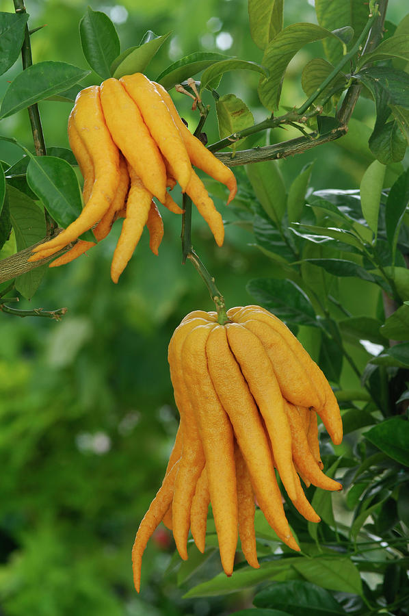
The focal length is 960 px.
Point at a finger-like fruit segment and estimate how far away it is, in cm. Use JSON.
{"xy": [213, 442], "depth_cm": 57.0}
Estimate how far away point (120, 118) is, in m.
0.546
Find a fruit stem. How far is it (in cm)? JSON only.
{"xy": [210, 287], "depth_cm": 59.6}
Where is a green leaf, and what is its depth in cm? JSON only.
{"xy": [26, 235], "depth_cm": 68.1}
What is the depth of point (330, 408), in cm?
58.8
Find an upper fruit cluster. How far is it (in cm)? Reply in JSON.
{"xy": [134, 167], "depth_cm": 53.9}
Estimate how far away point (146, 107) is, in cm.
55.1
